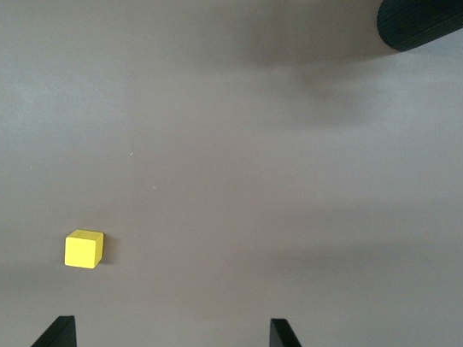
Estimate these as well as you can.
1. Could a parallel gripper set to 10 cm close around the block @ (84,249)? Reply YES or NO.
YES.
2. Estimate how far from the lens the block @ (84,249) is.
53.7 cm.
